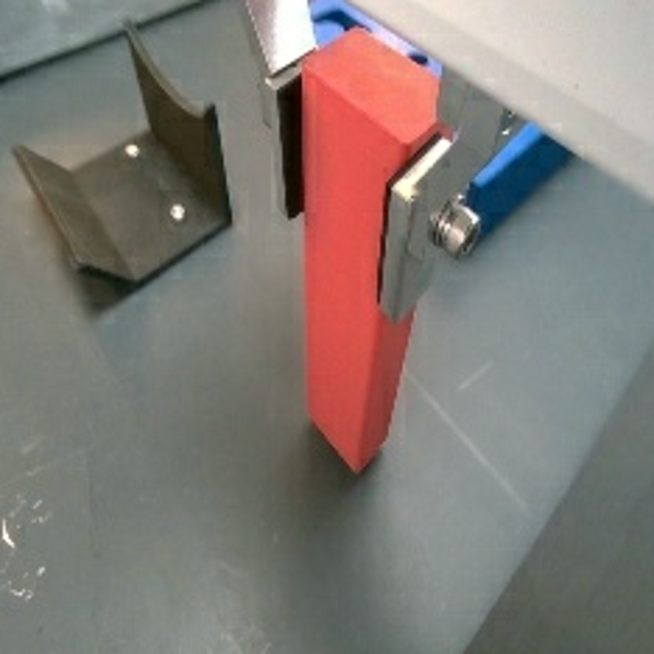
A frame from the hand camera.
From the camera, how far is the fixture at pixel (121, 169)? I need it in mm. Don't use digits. three hundred forty-eight millimetres
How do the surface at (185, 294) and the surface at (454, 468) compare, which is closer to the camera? the surface at (454, 468)
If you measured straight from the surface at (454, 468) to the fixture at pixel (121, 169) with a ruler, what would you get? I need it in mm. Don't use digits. three hundred one millimetres
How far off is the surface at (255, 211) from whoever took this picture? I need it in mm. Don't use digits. three hundred thirty-six millimetres
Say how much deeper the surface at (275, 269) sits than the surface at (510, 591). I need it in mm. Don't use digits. one hundred seven millimetres
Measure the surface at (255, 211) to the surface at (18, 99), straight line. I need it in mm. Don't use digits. two hundred sixty-four millimetres
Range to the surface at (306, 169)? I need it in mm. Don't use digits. one hundred forty-six millimetres
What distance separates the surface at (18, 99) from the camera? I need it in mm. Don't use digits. four hundred eight millimetres
